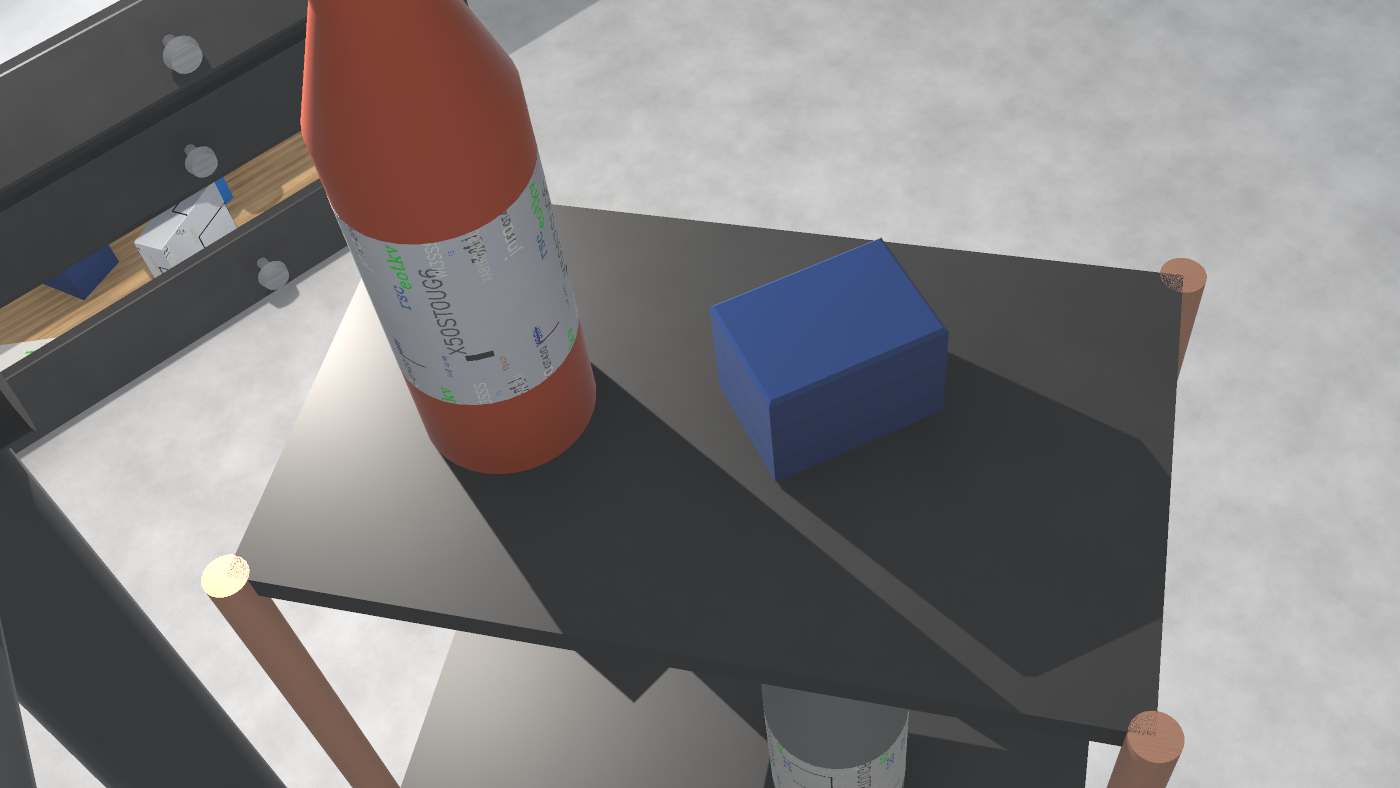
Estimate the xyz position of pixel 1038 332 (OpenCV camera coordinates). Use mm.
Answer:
(115, -21, 510)

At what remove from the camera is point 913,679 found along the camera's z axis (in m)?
0.44

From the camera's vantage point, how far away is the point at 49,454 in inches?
52.39

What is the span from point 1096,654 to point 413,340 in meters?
0.22

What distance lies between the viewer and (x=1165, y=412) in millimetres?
487

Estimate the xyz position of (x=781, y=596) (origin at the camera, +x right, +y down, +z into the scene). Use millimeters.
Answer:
(25, 62, 460)

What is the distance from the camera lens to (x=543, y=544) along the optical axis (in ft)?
1.57

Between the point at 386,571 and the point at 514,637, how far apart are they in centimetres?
4.7

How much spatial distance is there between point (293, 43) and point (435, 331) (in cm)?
97.9

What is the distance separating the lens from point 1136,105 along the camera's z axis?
1.46 m

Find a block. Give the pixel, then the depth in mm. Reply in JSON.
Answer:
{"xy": [830, 358], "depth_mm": 456}

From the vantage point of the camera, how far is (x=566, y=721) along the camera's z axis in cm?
67.1

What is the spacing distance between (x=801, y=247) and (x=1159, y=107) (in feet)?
3.38

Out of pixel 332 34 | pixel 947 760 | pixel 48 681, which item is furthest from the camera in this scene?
pixel 947 760

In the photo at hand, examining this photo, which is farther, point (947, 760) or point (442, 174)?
point (947, 760)

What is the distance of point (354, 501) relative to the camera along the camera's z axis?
0.49 metres

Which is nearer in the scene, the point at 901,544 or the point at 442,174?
the point at 442,174

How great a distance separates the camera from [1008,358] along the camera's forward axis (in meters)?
0.51
